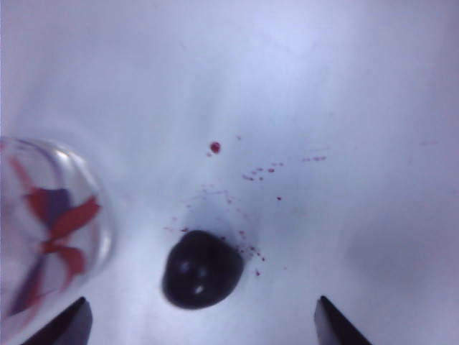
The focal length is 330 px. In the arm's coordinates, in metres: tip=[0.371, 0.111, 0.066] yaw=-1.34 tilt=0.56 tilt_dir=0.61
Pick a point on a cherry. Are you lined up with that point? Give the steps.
Cherry: at (201, 269)
Going straight down, the gripper lands at: (217, 280)
Offset right in the image ≈ -0.004 m
Offset up in the image ≈ 0.003 m
Image right, in the arm's axes = (cos(yaw), sin(yaw)) = (cos(-1.34), sin(-1.34)) = (0.229, -0.973)
Image up, in the arm's axes = (-sin(yaw), cos(yaw)) = (0.973, 0.229)
Move = offset right × image right + offset up × image up = -0.004 × (0.229, -0.973) + 0.003 × (0.973, 0.229) = (0.002, 0.005) m
Goal = tip + move = (0.371, 0.111) + (0.002, 0.005) = (0.373, 0.116) m
Distance to move = √(0.002² + 0.005²) = 0.005 m
Lined up (within 0.02 m)? 0.005 < 0.02, so yes
